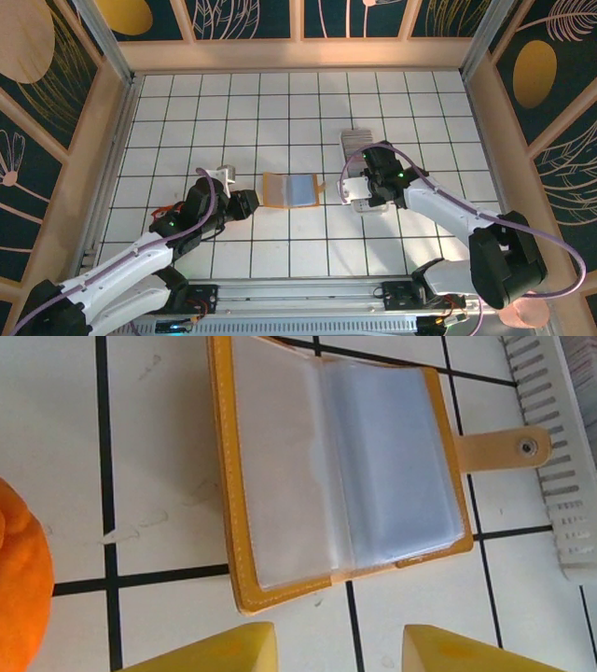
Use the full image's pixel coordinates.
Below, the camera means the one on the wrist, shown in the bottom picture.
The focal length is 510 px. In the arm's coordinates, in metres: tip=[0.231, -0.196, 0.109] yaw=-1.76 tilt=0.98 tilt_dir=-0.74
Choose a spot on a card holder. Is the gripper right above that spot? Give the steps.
Card holder: at (333, 475)
Spot straight below the gripper: (150, 640)
Gap right in the picture ≈ 0.070 m
Gap up in the picture ≈ 0.069 m
Picture right, in the arm's axes = (cos(yaw), sin(yaw)) = (cos(-1.76), sin(-1.76)) = (-0.188, -0.982)
Picture up, in the arm's axes = (-sin(yaw), cos(yaw)) = (0.982, -0.188)
Move = gap right * picture right + gap up * picture up = 0.070 * (-0.188, -0.982) + 0.069 * (0.982, -0.188) = (0.055, -0.082) m
Target = tip + move = (0.231, -0.196) + (0.055, -0.082) = (0.286, -0.278) m
Distance to move = sqrt(0.055^2 + (-0.082)^2) = 0.099 m
Lined up (within 0.02 m)? 0.099 >= 0.02, so no
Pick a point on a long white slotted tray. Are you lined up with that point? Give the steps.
Long white slotted tray: at (537, 399)
Spot straight below the gripper: (150, 640)
Gap right in the picture ≈ 0.229 m
Gap up in the picture ≈ 0.150 m
Picture right, in the arm's axes = (cos(yaw), sin(yaw)) = (cos(-1.76), sin(-1.76)) = (-0.188, -0.982)
Picture up, in the arm's axes = (-sin(yaw), cos(yaw)) = (0.982, -0.188)
Move = gap right * picture right + gap up * picture up = 0.229 * (-0.188, -0.982) + 0.150 * (0.982, -0.188) = (0.104, -0.253) m
Target = tip + move = (0.231, -0.196) + (0.104, -0.253) = (0.335, -0.449) m
Distance to move = sqrt(0.104^2 + (-0.253)^2) = 0.274 m
Lined up (within 0.02 m)? 0.274 >= 0.02, so no
